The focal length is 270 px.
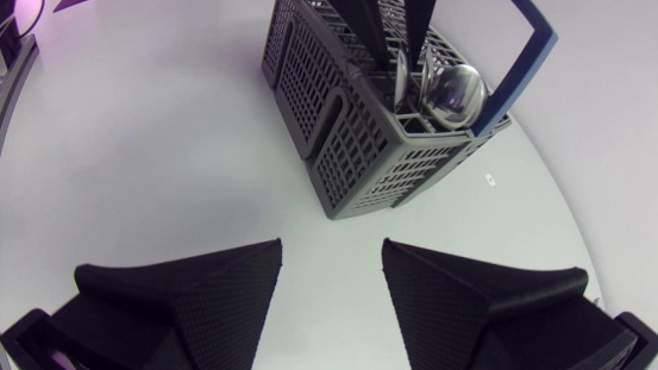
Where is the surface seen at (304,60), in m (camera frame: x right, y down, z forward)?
(-0.021, -0.103, 0.206)

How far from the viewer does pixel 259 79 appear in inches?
11.36

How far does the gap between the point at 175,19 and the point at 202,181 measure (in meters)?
0.290

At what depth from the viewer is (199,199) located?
201mm

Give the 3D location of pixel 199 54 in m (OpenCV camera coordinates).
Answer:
(-0.162, -0.161, 0.280)

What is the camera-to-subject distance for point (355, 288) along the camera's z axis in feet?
0.680

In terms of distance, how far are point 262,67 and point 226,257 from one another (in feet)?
0.897

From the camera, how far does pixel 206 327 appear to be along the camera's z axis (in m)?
0.059

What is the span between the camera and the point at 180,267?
0.221 ft

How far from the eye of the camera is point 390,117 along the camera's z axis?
0.445 ft

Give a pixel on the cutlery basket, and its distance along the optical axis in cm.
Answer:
[346,154], 18.6 cm

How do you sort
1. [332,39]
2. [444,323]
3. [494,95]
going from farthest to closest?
[332,39] > [494,95] > [444,323]

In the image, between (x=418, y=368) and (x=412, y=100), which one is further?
(x=412, y=100)

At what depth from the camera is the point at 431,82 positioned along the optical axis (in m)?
0.135

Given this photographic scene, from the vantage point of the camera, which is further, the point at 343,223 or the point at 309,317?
the point at 343,223

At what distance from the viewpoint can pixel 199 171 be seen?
8.35 inches

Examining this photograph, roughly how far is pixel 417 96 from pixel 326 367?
0.195 m

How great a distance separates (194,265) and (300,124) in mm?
186
